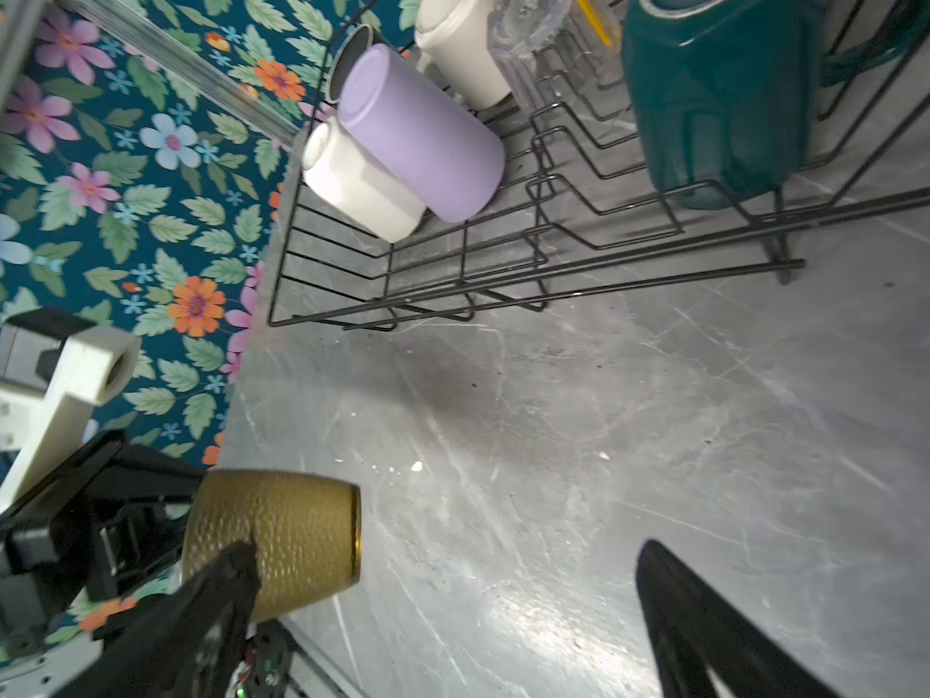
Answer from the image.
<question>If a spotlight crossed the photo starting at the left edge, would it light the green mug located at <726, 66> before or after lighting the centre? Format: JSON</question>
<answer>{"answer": "after"}</answer>
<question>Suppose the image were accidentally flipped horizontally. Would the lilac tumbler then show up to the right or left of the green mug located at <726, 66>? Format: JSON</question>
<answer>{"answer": "right"}</answer>
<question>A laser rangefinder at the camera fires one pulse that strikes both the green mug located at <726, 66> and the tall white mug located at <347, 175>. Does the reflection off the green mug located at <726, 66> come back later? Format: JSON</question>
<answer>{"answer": "no"}</answer>
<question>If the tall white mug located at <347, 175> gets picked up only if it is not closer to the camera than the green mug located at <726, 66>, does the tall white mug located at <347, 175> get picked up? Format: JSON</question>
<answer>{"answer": "yes"}</answer>
